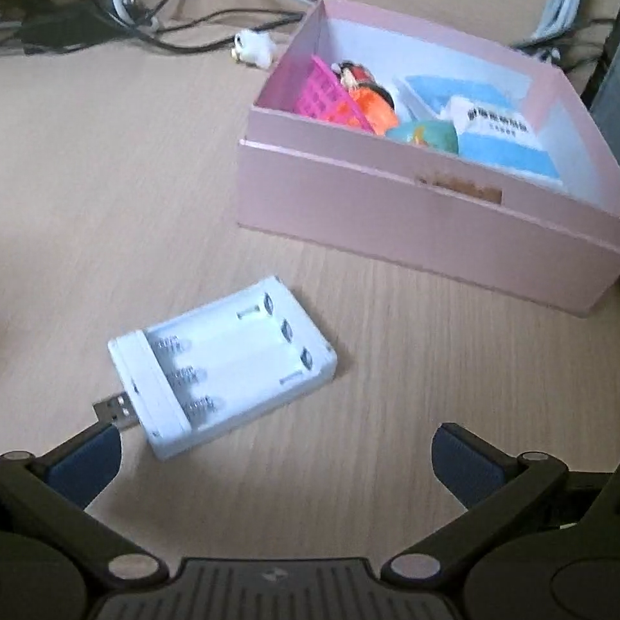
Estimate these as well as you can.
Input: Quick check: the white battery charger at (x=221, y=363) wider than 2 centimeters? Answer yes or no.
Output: yes
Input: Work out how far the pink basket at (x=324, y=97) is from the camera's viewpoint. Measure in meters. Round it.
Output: around 0.23 meters
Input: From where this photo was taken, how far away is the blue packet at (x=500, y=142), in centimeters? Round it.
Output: around 25 centimeters
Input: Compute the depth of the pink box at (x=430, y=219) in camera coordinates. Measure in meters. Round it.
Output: around 0.21 meters
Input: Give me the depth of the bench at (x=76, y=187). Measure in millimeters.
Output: around 244 millimeters
